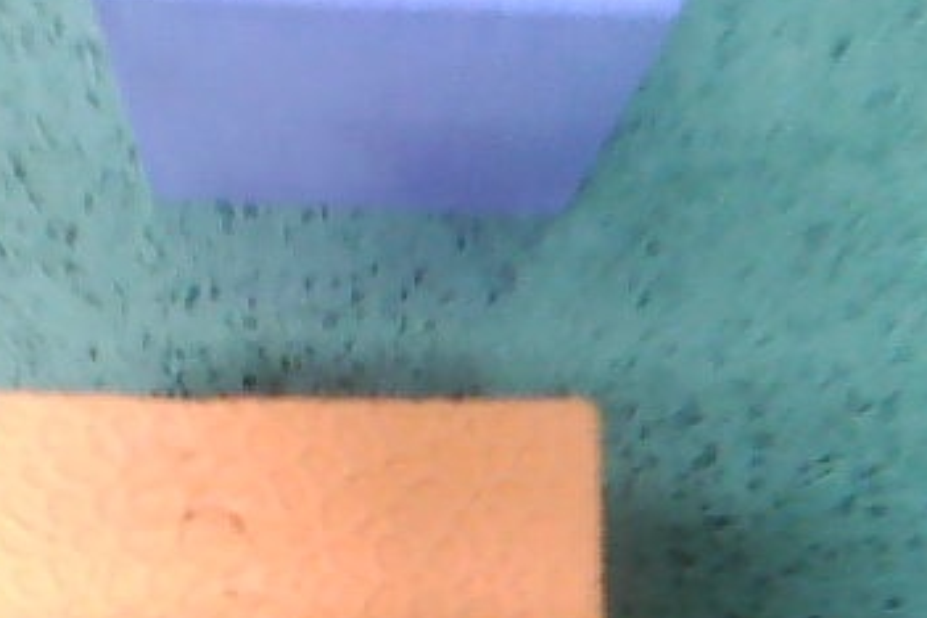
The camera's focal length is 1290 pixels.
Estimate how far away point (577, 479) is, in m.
0.124
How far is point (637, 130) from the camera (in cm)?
19.5
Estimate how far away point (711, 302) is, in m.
0.191
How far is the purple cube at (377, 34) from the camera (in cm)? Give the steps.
Actual size ~ 6.0 cm
Edge pixels: (106, 34), (664, 34)
Size in pixels = 664 - 106 = 558 px
Depth = focal length * actual size / size in pixels = 1290 * 6.0 / 558 = 13.9 cm
